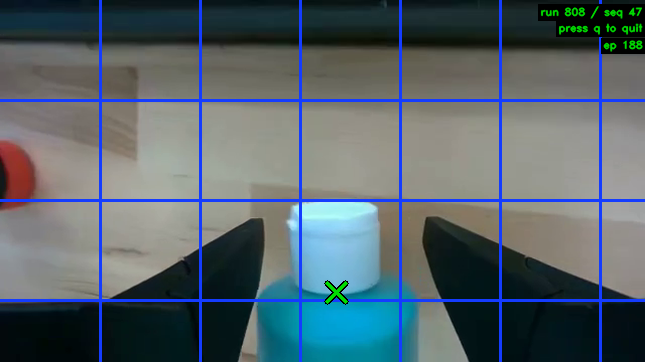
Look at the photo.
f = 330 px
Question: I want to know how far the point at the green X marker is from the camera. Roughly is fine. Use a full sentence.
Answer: The estimated depth of the point at the green X marker from the camera is 9cm.

